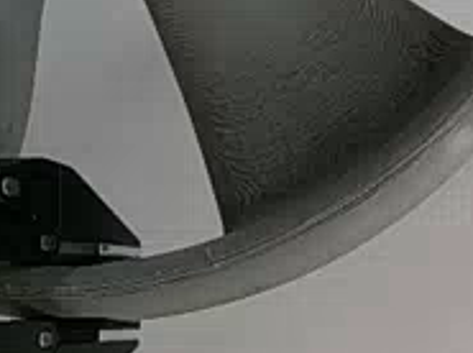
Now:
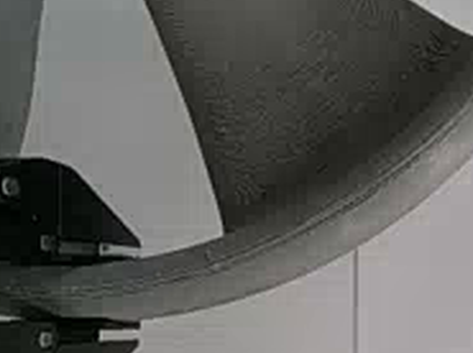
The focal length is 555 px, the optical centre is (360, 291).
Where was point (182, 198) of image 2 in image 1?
hidden
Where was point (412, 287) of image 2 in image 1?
out of view
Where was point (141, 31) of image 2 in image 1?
hidden
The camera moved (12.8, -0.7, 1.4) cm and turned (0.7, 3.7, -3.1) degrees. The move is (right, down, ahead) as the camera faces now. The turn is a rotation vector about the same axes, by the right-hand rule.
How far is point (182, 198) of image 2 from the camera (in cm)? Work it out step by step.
In image 1: hidden, so can't triangulate
Depth ≈ 44.6 cm
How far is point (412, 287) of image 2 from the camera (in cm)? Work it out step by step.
In image 1: out of view, so can't triangulate
Depth ≈ 42.3 cm
